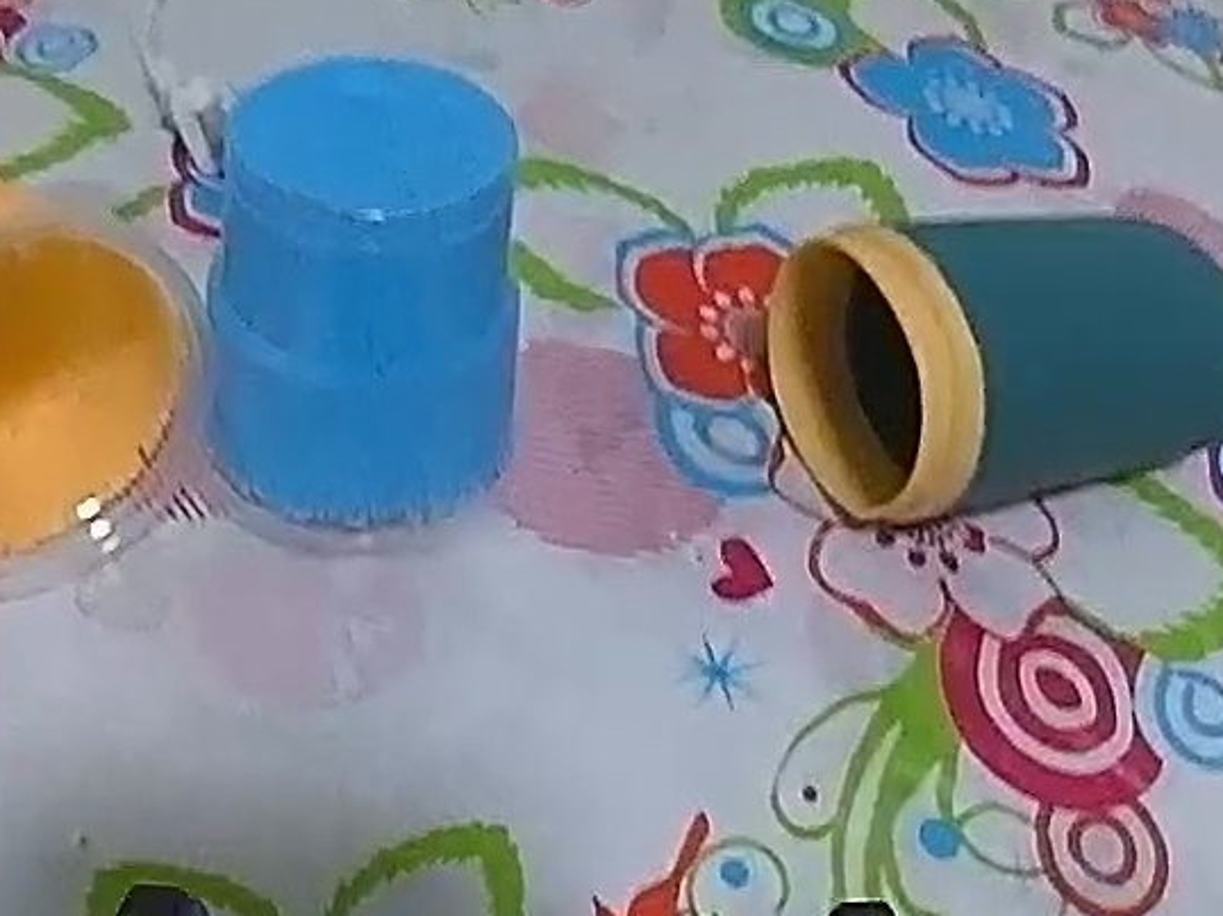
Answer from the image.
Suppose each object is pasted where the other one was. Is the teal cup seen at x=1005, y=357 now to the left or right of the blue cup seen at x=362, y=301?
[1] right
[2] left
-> [2]
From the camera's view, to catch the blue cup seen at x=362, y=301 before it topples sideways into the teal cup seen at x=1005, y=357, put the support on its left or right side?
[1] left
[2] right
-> [2]
